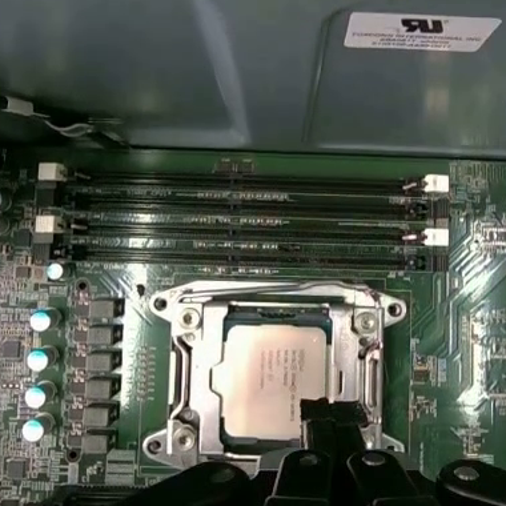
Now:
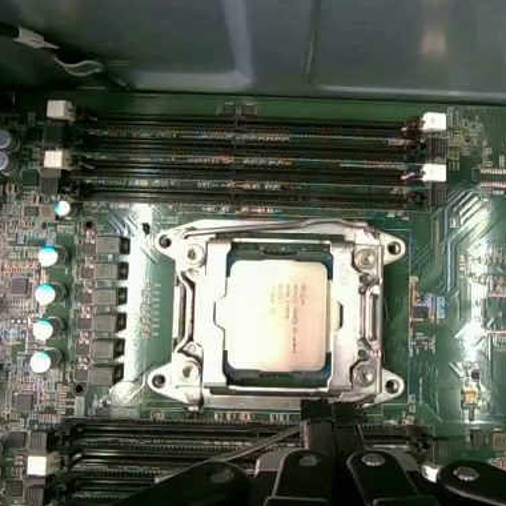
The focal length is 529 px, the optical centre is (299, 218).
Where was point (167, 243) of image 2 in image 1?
[162, 304]
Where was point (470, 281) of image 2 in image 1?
[472, 343]
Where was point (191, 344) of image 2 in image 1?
[186, 409]
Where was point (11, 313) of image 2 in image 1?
[3, 377]
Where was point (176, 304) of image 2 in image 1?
[172, 369]
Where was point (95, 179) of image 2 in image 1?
[88, 239]
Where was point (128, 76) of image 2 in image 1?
[122, 132]
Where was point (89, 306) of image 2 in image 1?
[83, 371]
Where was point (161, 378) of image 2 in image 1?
[157, 444]
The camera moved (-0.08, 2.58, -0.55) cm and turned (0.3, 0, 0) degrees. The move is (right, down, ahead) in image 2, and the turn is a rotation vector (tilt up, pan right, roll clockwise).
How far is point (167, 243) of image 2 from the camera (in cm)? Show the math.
Same point in image 1: (162, 304)
Lens distortion: small
Corrected for the turn = (162, 304) rotated by (-0.3, 0, 0) degrees = (162, 307)
Disparity in y = 307 − 243 = 64 px
Pixels from centre = 307 − 218 = 89 px
Depth = (focal length × move down − pixels from centre × move ahead) / disparity = (529 × 2.58 − 89 × (-0.55)) / 64 = (1364.82 − (-48.95)) / 64 = 1413.77 / 64 = 22.1 cm
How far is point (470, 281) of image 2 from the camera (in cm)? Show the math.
Same point in image 1: (472, 343)
Lens distortion: small
Corrected for the turn = (472, 343) rotated by (-0.3, 0, 0) degrees = (472, 346)
Disparity in y = 346 − 281 = 65 px
Pixels from centre = 346 − 218 = 128 px
Depth = (focal length × move down − pixels from centre × move ahead) / disparity = (529 × 2.58 − 128 × (-0.55)) / 65 = (1364.82 − (-70.4)) / 65 = 1435.22 / 65 = 22.1 cm
